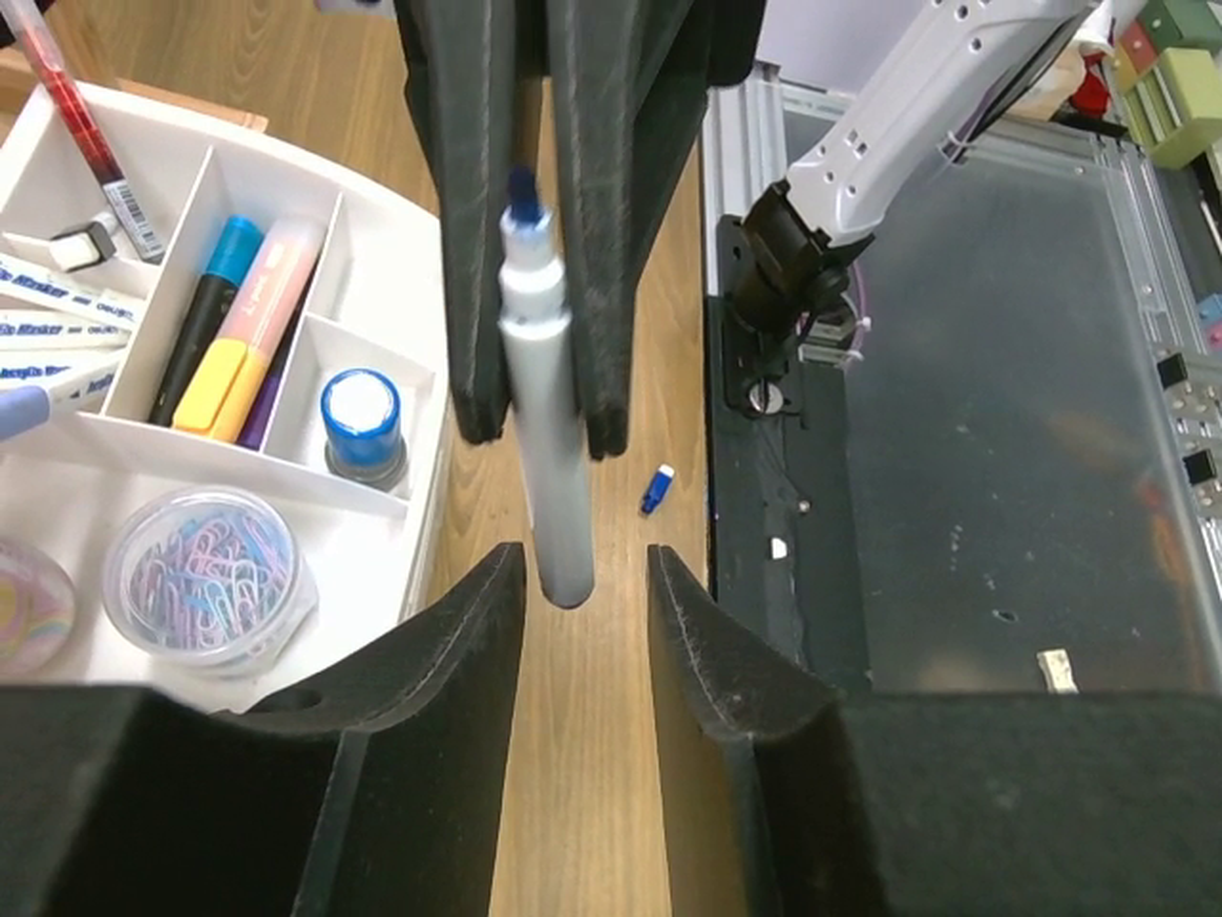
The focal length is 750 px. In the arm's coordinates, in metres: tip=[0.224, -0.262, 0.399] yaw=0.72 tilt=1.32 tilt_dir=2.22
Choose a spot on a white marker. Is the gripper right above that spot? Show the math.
White marker: at (31, 285)
Where the gripper would land: (470, 735)
Gap right in the picture ≈ -0.176 m
Gap up in the picture ≈ 0.121 m
Picture right, in the arm's axes = (cos(yaw), sin(yaw)) = (cos(0.72), sin(0.72)) = (0.752, 0.659)
Picture up, in the arm's axes = (-sin(yaw), cos(yaw)) = (-0.659, 0.752)
Move = gap right · picture right + gap up · picture up = -0.176 · (0.752, 0.659) + 0.121 · (-0.659, 0.752) = (-0.212, -0.025) m
Target = tip + move = (0.224, -0.262) + (-0.212, -0.025) = (0.012, -0.287) m
Length of the move = √((-0.212)² + (-0.025)²) = 0.213 m
Lined up (within 0.02 m)? 0.213 ≥ 0.02, so no
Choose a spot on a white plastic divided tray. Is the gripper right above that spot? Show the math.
White plastic divided tray: at (83, 472)
Where the gripper would land: (470, 735)
Gap right in the picture ≈ -0.169 m
Gap up in the picture ≈ 0.076 m
Picture right, in the arm's axes = (cos(yaw), sin(yaw)) = (cos(0.72), sin(0.72)) = (0.752, 0.659)
Picture up, in the arm's axes = (-sin(yaw), cos(yaw)) = (-0.659, 0.752)
Move = gap right · picture right + gap up · picture up = -0.169 · (0.752, 0.659) + 0.076 · (-0.659, 0.752) = (-0.177, -0.054) m
Target = tip + move = (0.224, -0.262) + (-0.177, -0.054) = (0.047, -0.316) m
Length of the move = √((-0.177)² + (-0.054)²) = 0.185 m
Lined up (within 0.02 m)? 0.185 ≥ 0.02, so no
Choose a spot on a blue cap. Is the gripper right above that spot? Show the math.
Blue cap: at (239, 243)
Where the gripper would land: (470, 735)
Gap right in the picture ≈ -0.126 m
Gap up in the picture ≈ 0.175 m
Picture right, in the arm's axes = (cos(yaw), sin(yaw)) = (cos(0.72), sin(0.72)) = (0.752, 0.659)
Picture up, in the arm's axes = (-sin(yaw), cos(yaw)) = (-0.659, 0.752)
Move = gap right · picture right + gap up · picture up = -0.126 · (0.752, 0.659) + 0.175 · (-0.659, 0.752) = (-0.210, 0.049) m
Target = tip + move = (0.224, -0.262) + (-0.210, 0.049) = (0.014, -0.213) m
Length of the move = √((-0.210)² + 0.049²) = 0.216 m
Lined up (within 0.02 m)? 0.216 ≥ 0.02, so no
